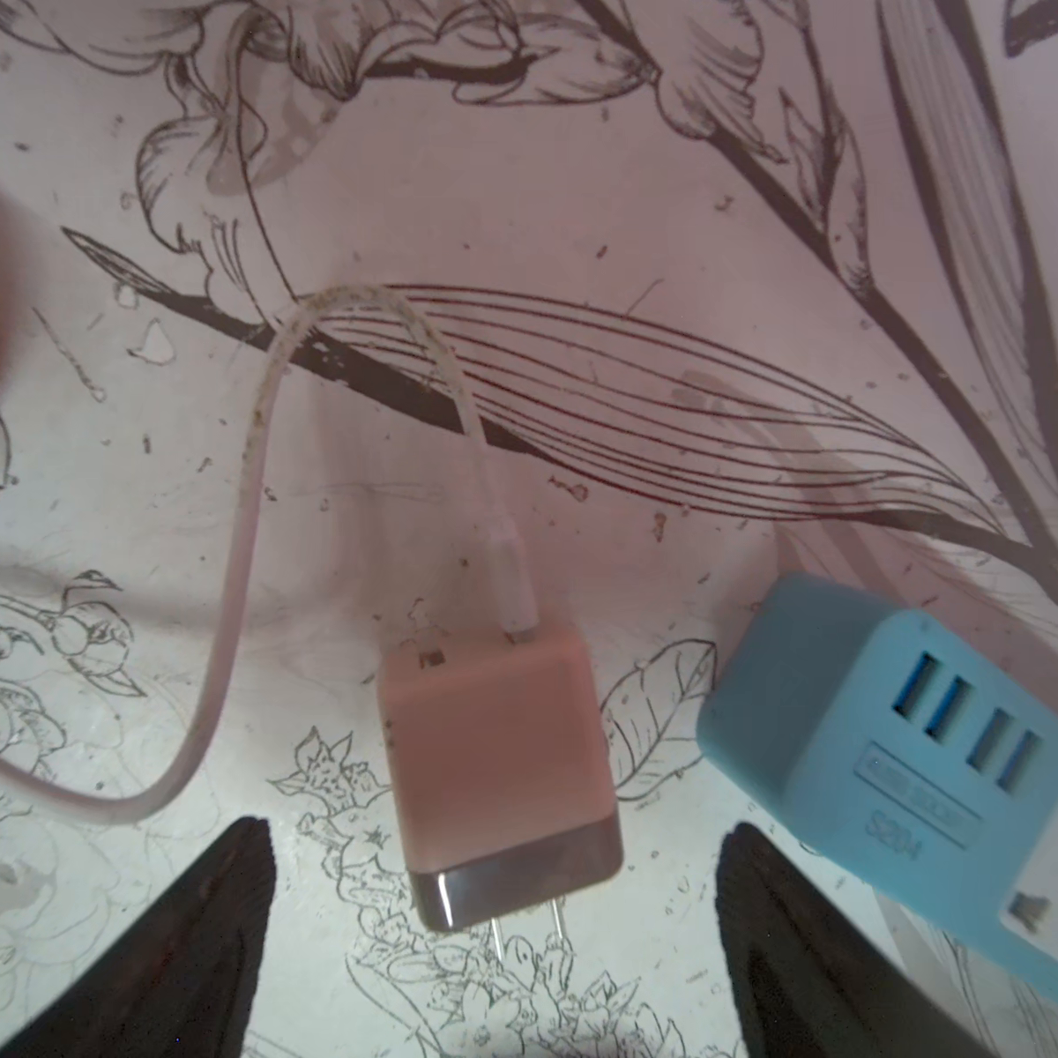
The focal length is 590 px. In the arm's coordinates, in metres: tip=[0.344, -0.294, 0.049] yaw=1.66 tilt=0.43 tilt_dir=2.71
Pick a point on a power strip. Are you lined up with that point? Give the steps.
Power strip: pixel (923, 773)
Spot straight below the gripper: (484, 810)
Error right in the picture ≈ 0.088 m
Error up in the picture ≈ 0.000 m
Picture right, in the arm's axes = (cos(yaw), sin(yaw)) = (cos(1.66), sin(1.66)) = (-0.089, 0.996)
Picture up, in the arm's axes = (-sin(yaw), cos(yaw)) = (-0.996, -0.089)
Move = error right × picture right + error up × picture up = 0.088 × (-0.089, 0.996) + 0.000 × (-0.996, -0.089) = (-0.008, 0.088) m
New position = tip + move = (0.344, -0.294) + (-0.008, 0.088) = (0.336, -0.206) m
Length of the move = √((-0.008)² + 0.088²) = 0.088 m
Lined up (within 0.02 m)? 0.088 ≥ 0.02, so no
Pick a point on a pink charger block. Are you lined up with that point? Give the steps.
Pink charger block: pixel (488, 707)
Spot straight below the gripper: (484, 810)
Error right in the picture ≈ 0.002 m
Error up in the picture ≈ 0.017 m
Picture right, in the arm's axes = (cos(yaw), sin(yaw)) = (cos(1.66), sin(1.66)) = (-0.089, 0.996)
Picture up, in the arm's axes = (-sin(yaw), cos(yaw)) = (-0.996, -0.089)
Move = error right × picture right + error up × picture up = 0.002 × (-0.089, 0.996) + 0.017 × (-0.996, -0.089) = (-0.017, 0.000) m
New position = tip + move = (0.344, -0.294) + (-0.017, 0.000) = (0.327, -0.294) m
Length of the move = √((-0.017)² + 0.000²) = 0.017 m
Lined up (within 0.02 m)? 0.017 < 0.02, so yes
